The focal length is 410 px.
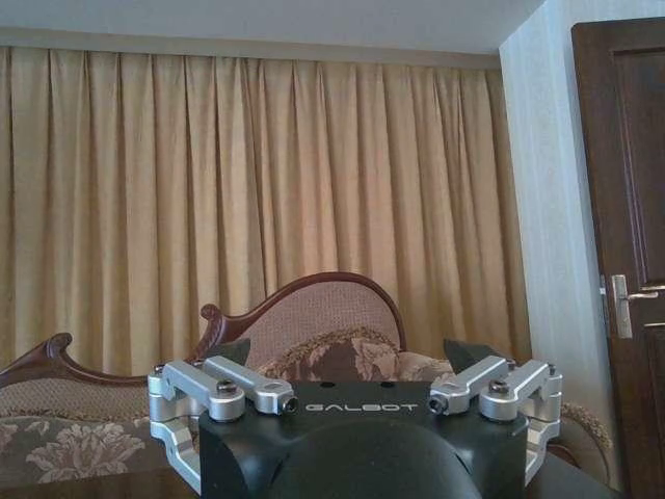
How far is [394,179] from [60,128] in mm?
1843

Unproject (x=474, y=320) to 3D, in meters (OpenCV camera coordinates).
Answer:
(0.880, 0.412, 2.453)

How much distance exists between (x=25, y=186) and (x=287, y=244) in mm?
1368

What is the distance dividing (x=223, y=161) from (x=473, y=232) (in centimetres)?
154.4

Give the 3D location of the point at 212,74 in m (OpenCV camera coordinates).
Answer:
(-0.652, -1.003, 2.276)

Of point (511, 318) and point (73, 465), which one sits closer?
point (73, 465)

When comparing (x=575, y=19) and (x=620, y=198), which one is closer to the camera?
(x=620, y=198)

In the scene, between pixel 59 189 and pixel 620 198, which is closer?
pixel 620 198

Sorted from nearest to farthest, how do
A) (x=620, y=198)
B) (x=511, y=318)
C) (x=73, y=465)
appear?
(x=73, y=465)
(x=620, y=198)
(x=511, y=318)

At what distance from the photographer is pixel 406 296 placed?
238.0 cm

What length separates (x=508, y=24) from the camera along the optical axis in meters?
1.993

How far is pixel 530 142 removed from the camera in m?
1.969

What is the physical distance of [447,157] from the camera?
2.505 m

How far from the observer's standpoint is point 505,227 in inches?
99.19

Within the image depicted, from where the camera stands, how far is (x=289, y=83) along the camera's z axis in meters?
2.386

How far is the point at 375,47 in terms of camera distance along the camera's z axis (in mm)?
2194

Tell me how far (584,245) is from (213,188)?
1782 mm

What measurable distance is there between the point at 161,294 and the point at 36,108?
1167mm

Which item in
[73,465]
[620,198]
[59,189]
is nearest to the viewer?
[73,465]

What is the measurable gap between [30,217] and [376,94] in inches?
79.46

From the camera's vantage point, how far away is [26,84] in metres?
2.102

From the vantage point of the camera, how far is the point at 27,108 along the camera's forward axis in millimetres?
2092

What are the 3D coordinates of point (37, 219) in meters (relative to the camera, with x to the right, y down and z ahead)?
(-1.480, -0.167, 2.053)
